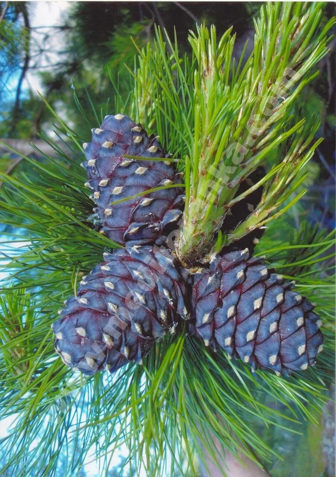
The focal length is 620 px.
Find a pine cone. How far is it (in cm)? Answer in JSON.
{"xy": [120, 309], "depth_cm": 29.4}
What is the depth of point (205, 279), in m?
0.310
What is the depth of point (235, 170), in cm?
28.9
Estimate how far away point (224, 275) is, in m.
0.309
